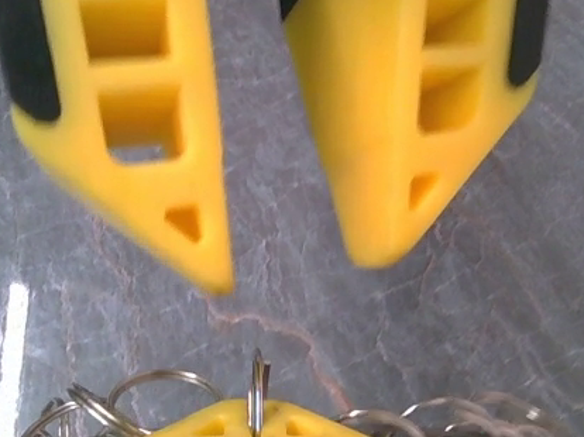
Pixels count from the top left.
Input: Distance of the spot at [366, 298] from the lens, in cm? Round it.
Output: 27
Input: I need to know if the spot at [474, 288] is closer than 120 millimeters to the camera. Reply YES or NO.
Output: NO
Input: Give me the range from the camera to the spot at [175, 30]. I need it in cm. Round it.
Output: 7
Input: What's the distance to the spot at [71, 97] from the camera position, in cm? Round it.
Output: 7
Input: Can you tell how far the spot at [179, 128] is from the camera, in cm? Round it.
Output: 8
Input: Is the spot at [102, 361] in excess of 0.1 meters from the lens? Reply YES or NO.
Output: YES
